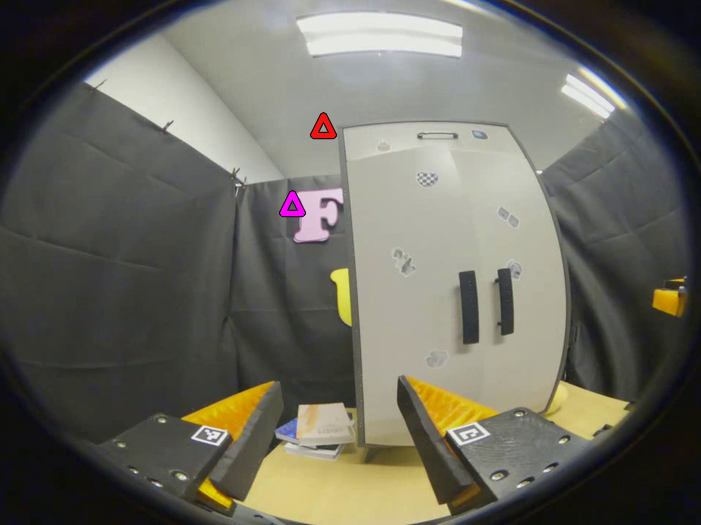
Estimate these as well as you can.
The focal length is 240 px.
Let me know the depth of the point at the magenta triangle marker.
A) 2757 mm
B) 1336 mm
B) 1336 mm
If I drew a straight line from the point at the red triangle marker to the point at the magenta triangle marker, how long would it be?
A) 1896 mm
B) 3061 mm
A) 1896 mm
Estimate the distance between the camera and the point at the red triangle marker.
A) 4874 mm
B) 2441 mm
B) 2441 mm
